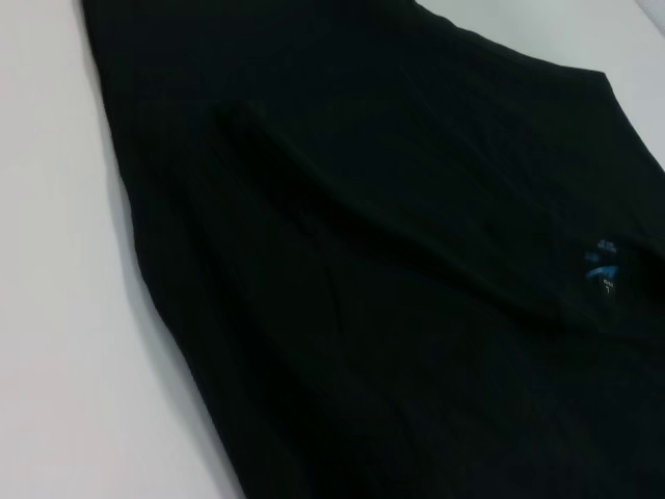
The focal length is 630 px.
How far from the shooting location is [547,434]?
0.901 feet

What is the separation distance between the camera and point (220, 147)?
0.884ft

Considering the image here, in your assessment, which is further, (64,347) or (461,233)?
(461,233)

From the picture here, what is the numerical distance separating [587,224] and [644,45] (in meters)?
0.524

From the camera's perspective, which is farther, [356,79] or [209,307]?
[356,79]

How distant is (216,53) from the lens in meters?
0.311

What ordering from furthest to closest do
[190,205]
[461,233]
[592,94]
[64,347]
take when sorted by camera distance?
[592,94] > [461,233] > [190,205] > [64,347]

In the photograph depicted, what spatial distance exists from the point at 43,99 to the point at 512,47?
16.33 inches

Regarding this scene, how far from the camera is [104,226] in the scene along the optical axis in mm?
215

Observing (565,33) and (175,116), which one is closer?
(175,116)

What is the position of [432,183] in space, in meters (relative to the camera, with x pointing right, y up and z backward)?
(0.060, 0.038, -0.351)

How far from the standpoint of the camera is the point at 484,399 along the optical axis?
0.264 m

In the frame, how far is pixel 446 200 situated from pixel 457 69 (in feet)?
0.490

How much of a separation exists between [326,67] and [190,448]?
24.3 centimetres

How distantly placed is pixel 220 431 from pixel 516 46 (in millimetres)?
462

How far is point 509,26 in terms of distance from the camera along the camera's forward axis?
57.0 cm

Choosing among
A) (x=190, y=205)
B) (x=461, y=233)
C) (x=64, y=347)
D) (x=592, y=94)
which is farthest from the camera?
(x=592, y=94)

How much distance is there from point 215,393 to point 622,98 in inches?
22.43

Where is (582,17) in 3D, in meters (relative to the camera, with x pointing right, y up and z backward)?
(0.291, 0.267, -0.725)

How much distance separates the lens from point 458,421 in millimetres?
250

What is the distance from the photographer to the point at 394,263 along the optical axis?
285mm

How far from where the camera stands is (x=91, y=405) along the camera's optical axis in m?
0.178

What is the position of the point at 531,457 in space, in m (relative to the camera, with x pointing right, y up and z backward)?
(0.084, -0.084, -0.261)
